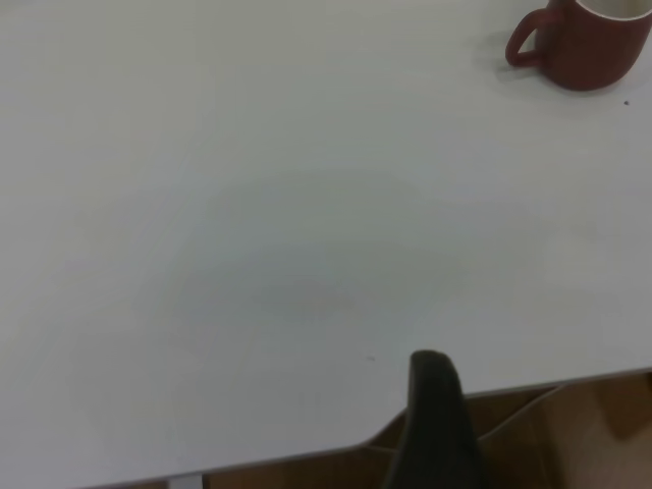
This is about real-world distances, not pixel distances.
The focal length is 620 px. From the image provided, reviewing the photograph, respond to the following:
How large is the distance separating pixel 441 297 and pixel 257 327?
0.148 metres

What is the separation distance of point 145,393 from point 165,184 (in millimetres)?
182

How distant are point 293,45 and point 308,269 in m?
0.245

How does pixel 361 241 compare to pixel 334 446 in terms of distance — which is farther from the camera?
pixel 361 241

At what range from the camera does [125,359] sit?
1.564ft

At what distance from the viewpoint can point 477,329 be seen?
485 mm

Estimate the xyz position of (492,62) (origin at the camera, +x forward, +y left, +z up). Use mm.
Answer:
(608, -154, 183)

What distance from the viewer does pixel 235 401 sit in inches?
18.18

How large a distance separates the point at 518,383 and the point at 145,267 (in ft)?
1.004

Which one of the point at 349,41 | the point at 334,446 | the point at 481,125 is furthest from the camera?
the point at 349,41

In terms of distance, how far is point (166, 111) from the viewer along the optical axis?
0.581m

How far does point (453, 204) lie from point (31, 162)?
0.372 m

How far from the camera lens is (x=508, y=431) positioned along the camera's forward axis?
47.95 inches

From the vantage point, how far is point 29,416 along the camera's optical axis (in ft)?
1.504

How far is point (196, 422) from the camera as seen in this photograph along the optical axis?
0.456 m

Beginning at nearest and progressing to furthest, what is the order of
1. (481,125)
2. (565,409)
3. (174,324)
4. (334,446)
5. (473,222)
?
(334,446) → (174,324) → (473,222) → (481,125) → (565,409)

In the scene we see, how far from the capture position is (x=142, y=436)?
1.481 ft

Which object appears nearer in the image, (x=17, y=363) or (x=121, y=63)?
(x=17, y=363)

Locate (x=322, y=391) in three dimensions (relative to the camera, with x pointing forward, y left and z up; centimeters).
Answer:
(46.5, 0.8, -10.4)

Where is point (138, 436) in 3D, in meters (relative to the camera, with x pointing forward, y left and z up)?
(0.452, 0.140, -0.133)

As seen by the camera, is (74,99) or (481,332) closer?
(481,332)

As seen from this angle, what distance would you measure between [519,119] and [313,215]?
213mm

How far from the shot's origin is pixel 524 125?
0.573m
